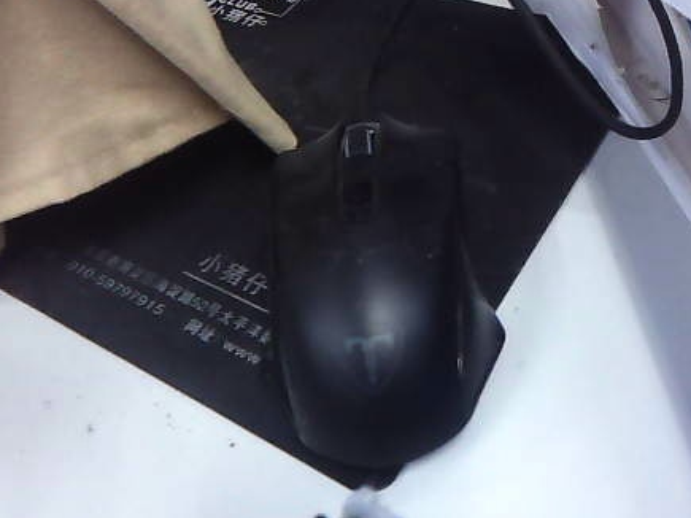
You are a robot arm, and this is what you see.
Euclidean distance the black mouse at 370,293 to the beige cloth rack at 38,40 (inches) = 4
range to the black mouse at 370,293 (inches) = 7
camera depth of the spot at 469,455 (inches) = 7
